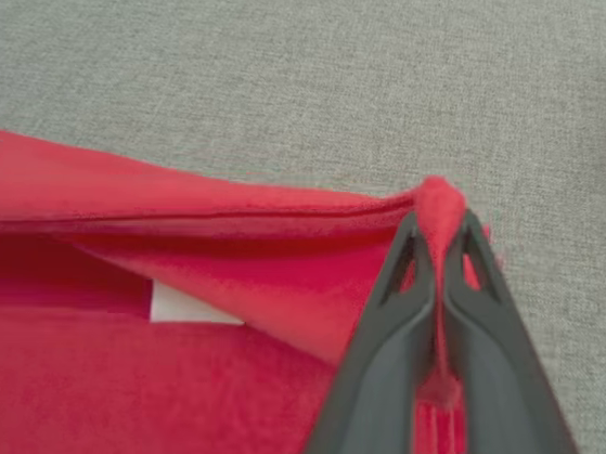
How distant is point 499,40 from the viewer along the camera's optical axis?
0.230 metres

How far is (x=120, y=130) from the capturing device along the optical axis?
0.221 meters

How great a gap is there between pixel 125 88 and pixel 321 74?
0.262ft

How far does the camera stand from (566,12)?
23.8cm

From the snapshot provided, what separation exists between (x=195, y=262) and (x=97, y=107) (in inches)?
3.70

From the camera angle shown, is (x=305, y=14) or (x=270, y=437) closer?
(x=270, y=437)

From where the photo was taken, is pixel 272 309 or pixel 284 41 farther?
pixel 284 41

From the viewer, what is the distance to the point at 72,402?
0.555ft

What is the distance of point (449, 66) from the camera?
0.222 m

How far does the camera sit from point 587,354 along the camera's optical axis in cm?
15.6

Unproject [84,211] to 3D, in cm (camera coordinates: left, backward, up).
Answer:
(6.5, -17.7, 0.5)

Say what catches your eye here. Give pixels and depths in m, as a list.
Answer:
- label (185,303): 0.175 m

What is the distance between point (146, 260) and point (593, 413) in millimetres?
141

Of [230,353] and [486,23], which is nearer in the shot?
[230,353]

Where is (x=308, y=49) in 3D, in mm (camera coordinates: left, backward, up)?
(-2, -236, 79)

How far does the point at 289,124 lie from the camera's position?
0.214 m

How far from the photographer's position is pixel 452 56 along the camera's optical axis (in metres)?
0.226

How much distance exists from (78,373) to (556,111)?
19.2 cm
